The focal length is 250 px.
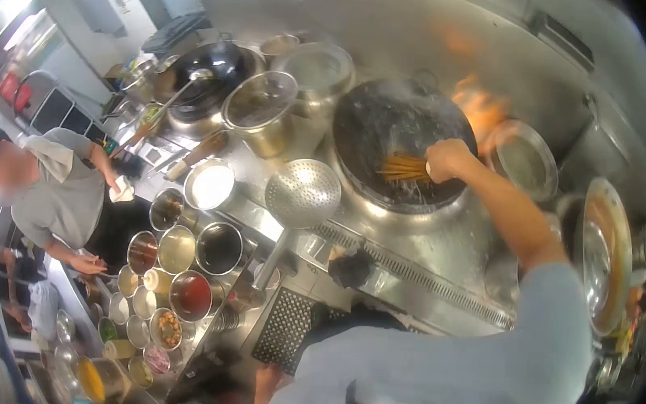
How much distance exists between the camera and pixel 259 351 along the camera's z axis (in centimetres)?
122.1

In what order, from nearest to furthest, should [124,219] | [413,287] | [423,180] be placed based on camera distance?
[423,180] → [413,287] → [124,219]

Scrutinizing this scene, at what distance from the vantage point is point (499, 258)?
2.219 feet

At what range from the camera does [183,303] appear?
0.628 metres

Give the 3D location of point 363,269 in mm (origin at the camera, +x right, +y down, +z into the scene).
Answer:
(109, 178, 646)

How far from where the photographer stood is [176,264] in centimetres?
70.0

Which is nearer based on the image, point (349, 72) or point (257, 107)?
point (257, 107)

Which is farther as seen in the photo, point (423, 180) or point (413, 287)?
point (413, 287)

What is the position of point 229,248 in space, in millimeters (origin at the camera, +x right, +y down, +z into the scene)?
(-299, 149, 751)

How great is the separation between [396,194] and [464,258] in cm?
34.5

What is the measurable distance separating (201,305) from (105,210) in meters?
0.627

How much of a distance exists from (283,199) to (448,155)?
1.768 ft

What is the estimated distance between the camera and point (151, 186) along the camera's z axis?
173.7cm

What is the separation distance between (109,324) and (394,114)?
4.122 feet

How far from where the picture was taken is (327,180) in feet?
2.614

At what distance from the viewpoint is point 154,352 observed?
56.8cm

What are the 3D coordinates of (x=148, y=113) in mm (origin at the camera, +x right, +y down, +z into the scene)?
(-858, -454, 965)

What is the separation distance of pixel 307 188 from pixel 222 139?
417mm

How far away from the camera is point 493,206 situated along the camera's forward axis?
1.053ft

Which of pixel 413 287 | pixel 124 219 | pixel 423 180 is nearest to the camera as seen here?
pixel 423 180

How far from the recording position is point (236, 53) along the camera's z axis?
88.8cm

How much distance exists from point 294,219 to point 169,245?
42.1 cm
